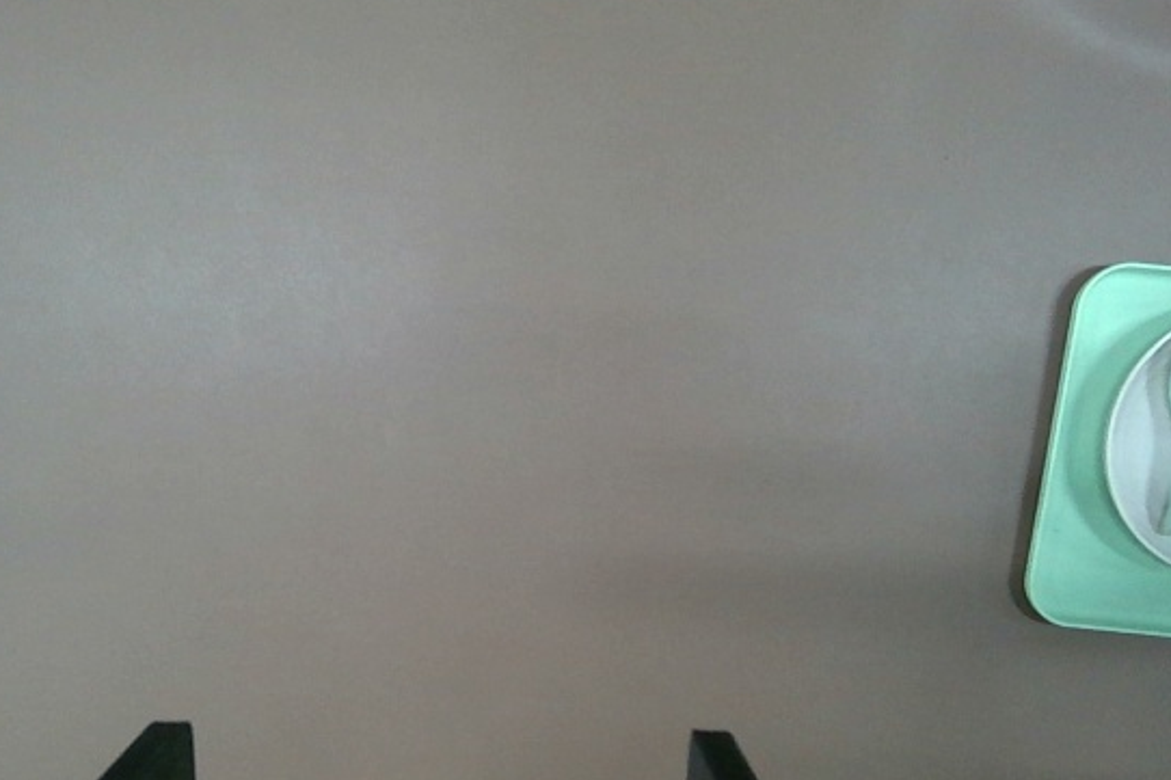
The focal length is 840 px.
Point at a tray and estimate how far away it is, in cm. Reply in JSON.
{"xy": [1072, 498], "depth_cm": 60.8}
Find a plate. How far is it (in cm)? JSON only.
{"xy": [1148, 472], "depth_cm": 59.6}
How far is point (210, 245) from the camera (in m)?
0.610
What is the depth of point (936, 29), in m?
0.582
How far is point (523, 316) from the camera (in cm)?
61.0
